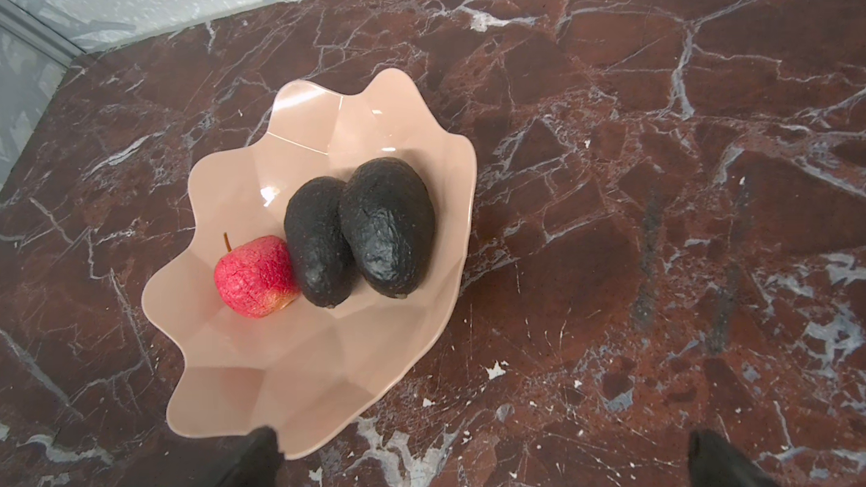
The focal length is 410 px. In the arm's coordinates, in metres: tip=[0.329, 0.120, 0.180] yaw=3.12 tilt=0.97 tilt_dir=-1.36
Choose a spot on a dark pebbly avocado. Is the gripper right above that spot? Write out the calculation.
Dark pebbly avocado: pixel (388, 213)
Where the gripper would land: (569, 439)
Offset right in the picture ≈ -0.091 m
Offset up in the picture ≈ 0.118 m
Picture right, in the arm's axes = (cos(yaw), sin(yaw)) = (cos(3.12), sin(3.12)) = (-1.000, 0.022)
Picture up, in the arm's axes = (-sin(yaw), cos(yaw)) = (-0.022, -1.000)
Move = offset right × picture right + offset up × picture up = -0.091 × (-1.000, 0.022) + 0.118 × (-0.022, -1.000) = (0.088, -0.120) m
Goal = tip + move = (0.329, 0.120) + (0.088, -0.120) = (0.417, 0.000) m
Distance to move = √(0.088² + (-0.120)²) = 0.149 m
Lined up (within 0.02 m)? 0.149 ≥ 0.02, so no
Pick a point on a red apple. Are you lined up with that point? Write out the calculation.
Red apple: pixel (254, 272)
Where the gripper would land: (569, 439)
Offset right in the picture ≈ -0.194 m
Offset up in the picture ≈ 0.096 m
Picture right, in the arm's axes = (cos(yaw), sin(yaw)) = (cos(3.12), sin(3.12)) = (-1.000, 0.022)
Picture up, in the arm's axes = (-sin(yaw), cos(yaw)) = (-0.022, -1.000)
Move = offset right × picture right + offset up × picture up = -0.194 × (-1.000, 0.022) + 0.096 × (-0.022, -1.000) = (0.192, -0.100) m
Goal = tip + move = (0.329, 0.120) + (0.192, -0.100) = (0.521, 0.020) m
Distance to move = √(0.192² + (-0.100)²) = 0.216 m
Lined up (within 0.02 m)? 0.216 ≥ 0.02, so no
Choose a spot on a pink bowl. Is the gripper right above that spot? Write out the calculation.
Pink bowl: pixel (291, 371)
Where the gripper would land: (569, 439)
Offset right in the picture ≈ -0.182 m
Offset up in the picture ≈ 0.040 m
Picture right, in the arm's axes = (cos(yaw), sin(yaw)) = (cos(3.12), sin(3.12)) = (-1.000, 0.022)
Picture up, in the arm's axes = (-sin(yaw), cos(yaw)) = (-0.022, -1.000)
Move = offset right × picture right + offset up × picture up = -0.182 × (-1.000, 0.022) + 0.040 × (-0.022, -1.000) = (0.181, -0.044) m
Goal = tip + move = (0.329, 0.120) + (0.181, -0.044) = (0.510, 0.076) m
Distance to move = √(0.181² + (-0.044)²) = 0.186 m
Lined up (within 0.02 m)? 0.186 ≥ 0.02, so no
